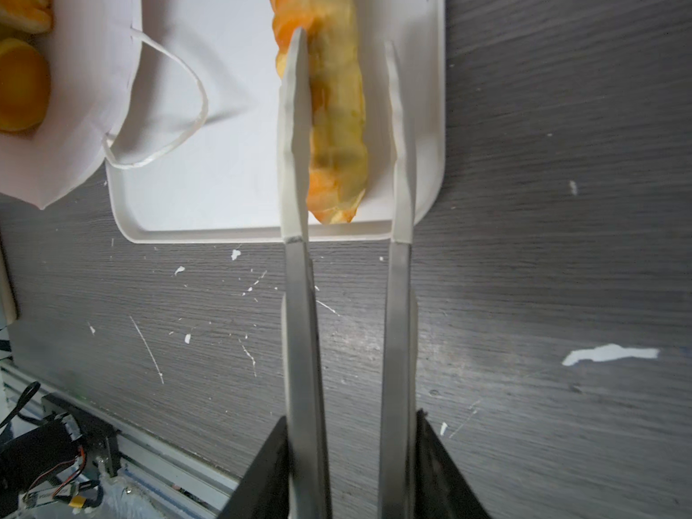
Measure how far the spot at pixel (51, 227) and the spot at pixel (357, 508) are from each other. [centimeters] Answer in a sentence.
The actual distance between the spot at pixel (51, 227) and the spot at pixel (357, 508) is close to 47.3 cm.
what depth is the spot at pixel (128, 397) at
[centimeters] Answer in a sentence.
The picture puts the spot at pixel (128, 397) at a depth of 35.6 cm.
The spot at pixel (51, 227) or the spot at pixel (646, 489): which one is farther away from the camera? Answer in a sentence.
Of the spot at pixel (51, 227) and the spot at pixel (646, 489), the more distant from the viewpoint is the spot at pixel (51, 227).
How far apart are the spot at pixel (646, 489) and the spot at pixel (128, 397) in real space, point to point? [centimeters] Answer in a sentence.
The Euclidean distance from the spot at pixel (646, 489) to the spot at pixel (128, 397) measures 45.1 cm.
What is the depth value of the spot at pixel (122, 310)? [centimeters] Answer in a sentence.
In camera coordinates, the spot at pixel (122, 310) has a depth of 33.5 cm.
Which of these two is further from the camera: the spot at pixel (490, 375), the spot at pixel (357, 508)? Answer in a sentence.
Checking the spot at pixel (490, 375) against the spot at pixel (357, 508), the farther from the camera turns out to be the spot at pixel (357, 508).
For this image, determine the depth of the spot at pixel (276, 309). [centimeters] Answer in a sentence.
By my estimate, the spot at pixel (276, 309) is 22.5 cm from the camera.
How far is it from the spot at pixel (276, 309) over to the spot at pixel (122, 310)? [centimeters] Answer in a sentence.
Measured point to point, the spot at pixel (276, 309) and the spot at pixel (122, 310) are 22.4 cm apart.
